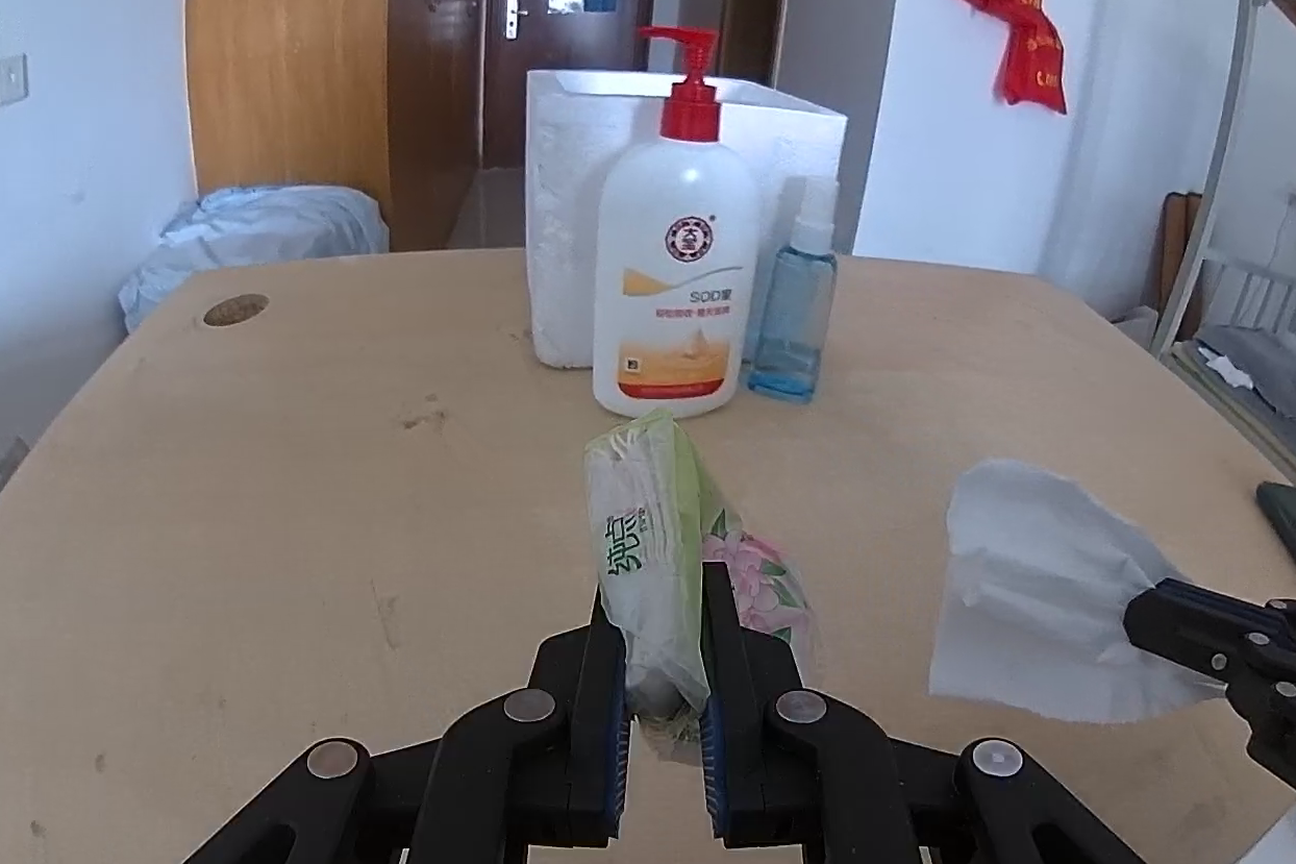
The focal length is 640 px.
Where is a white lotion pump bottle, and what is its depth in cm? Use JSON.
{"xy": [682, 200], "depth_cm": 27.5}
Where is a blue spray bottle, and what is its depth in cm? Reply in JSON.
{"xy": [803, 275], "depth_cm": 33.6}
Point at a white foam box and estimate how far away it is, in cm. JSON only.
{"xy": [583, 116], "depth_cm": 29.4}
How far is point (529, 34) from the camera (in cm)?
338.0
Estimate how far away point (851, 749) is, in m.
0.069
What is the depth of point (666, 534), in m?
0.098
